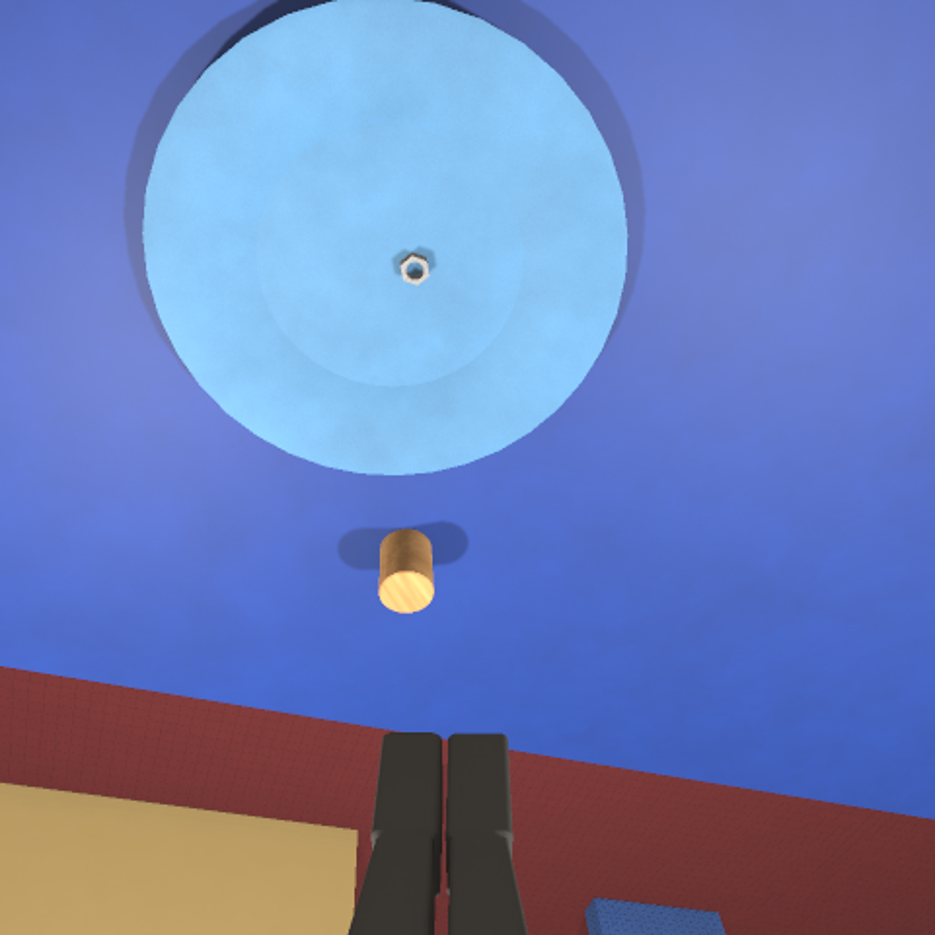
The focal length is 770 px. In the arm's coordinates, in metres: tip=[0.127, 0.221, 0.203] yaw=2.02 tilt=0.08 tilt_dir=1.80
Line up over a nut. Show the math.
Nut: at (413, 260)
Going straight down, the gripper lands at: (413, 229)
Gap right in the picture: about 0.000 m
Gap up in the picture: about -0.012 m
Picture right, in the arm's axes = (cos(yaw), sin(yaw)) = (cos(2.02), sin(2.02)) = (-0.434, 0.901)
Picture up, in the arm's axes = (-sin(yaw), cos(yaw)) = (-0.901, -0.434)
Move = gap right * picture right + gap up * picture up = 0.000 * (-0.434, 0.901) + (-0.012) * (-0.901, -0.434) = (0.011, 0.005) m
Target = tip + move = (0.127, 0.221) + (0.011, 0.005) = (0.138, 0.226) m
Length of the move = sqrt(0.011^2 + 0.005^2) = 0.012 m
Lined up already (within 0.02 m)? 0.012 < 0.02, so yes
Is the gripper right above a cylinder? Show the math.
Cylinder: at (406, 571)
Going straight down, the gripper lands at: (413, 229)
Gap right in the picture: about -0.013 m
Gap up in the picture: about -0.180 m
Picture right, in the arm's axes = (cos(yaw), sin(yaw)) = (cos(2.02), sin(2.02)) = (-0.434, 0.901)
Picture up, in the arm's axes = (-sin(yaw), cos(yaw)) = (-0.901, -0.434)
Move = gap right * picture right + gap up * picture up = -0.013 * (-0.434, 0.901) + (-0.180) * (-0.901, -0.434) = (0.168, 0.066) m
Target = tip + move = (0.127, 0.221) + (0.168, 0.066) = (0.295, 0.287) m
Length of the move = sqrt(0.168^2 + 0.066^2) = 0.180 m
Lined up (within 0.02 m)? 0.180 >= 0.02, so no
